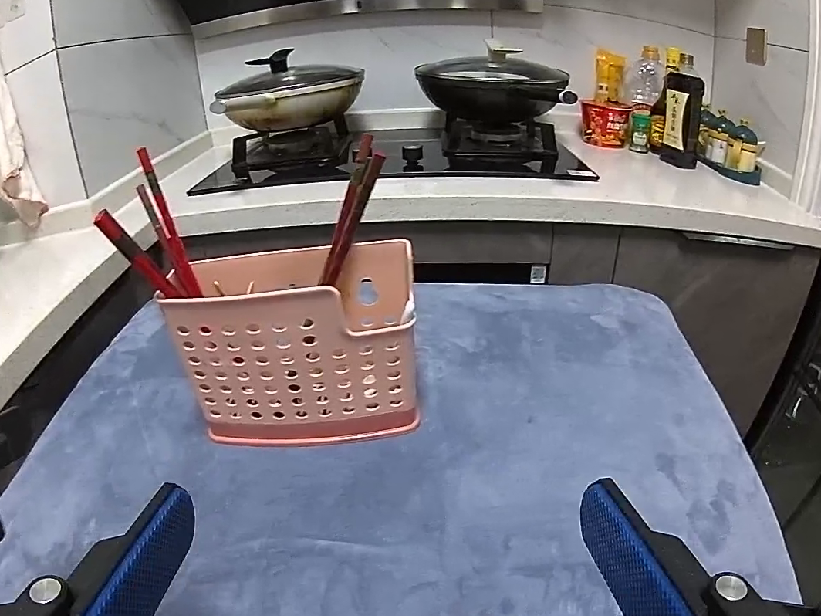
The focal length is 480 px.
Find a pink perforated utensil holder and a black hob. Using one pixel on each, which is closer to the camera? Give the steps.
Pink perforated utensil holder: pixel (292, 360), depth ≈ 34.2 cm
Black hob: pixel (454, 151), depth ≈ 87.0 cm
Depths: 34.2 < 87.0
Closer to the camera: pink perforated utensil holder
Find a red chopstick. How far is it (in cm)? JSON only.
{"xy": [103, 221], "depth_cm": 25.2}
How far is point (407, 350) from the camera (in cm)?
34.9
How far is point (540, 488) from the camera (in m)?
0.34
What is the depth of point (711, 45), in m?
0.89
